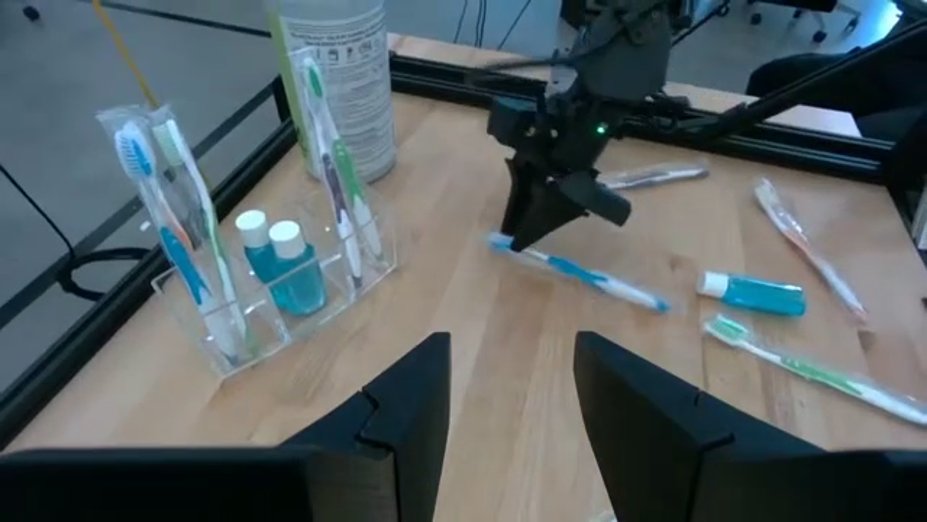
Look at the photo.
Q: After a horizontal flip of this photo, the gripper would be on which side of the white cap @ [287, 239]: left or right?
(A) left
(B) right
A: (A)
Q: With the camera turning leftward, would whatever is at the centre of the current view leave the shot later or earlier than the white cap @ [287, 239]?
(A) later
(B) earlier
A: (B)
